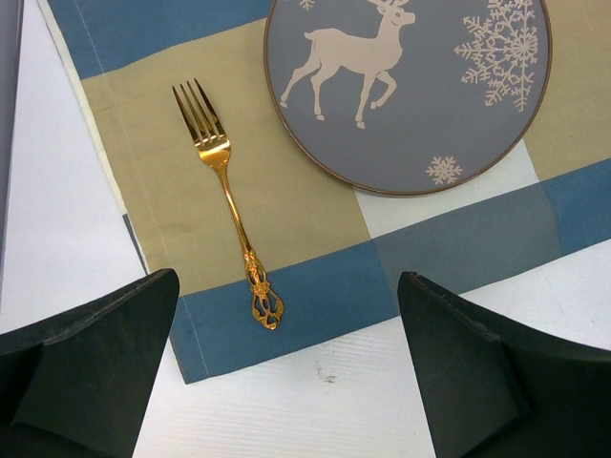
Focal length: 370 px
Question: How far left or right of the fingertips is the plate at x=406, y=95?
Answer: 8.6 centimeters to the right

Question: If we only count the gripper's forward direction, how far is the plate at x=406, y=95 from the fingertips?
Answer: 18.6 centimeters

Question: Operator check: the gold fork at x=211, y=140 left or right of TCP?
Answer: Left

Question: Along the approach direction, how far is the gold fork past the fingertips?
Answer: 16.5 centimeters

